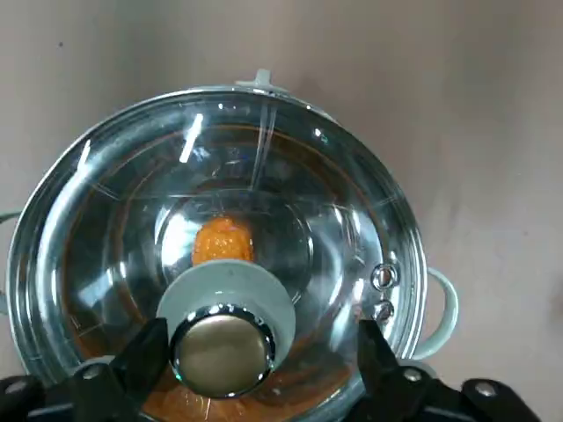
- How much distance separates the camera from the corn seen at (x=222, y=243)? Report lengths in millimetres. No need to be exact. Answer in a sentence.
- The corn seen at (x=222, y=243) has a depth from the camera of 227 mm.
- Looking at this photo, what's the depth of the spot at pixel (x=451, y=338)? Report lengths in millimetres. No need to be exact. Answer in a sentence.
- The camera is separated from the spot at pixel (x=451, y=338) by 371 mm.
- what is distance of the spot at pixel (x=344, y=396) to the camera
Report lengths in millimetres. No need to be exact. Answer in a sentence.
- Along the camera's viewing axis, the spot at pixel (x=344, y=396) is 210 mm out.
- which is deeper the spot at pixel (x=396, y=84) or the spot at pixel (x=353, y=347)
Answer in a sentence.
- Of the spot at pixel (x=396, y=84) and the spot at pixel (x=353, y=347), the one sitting further away is the spot at pixel (x=396, y=84).
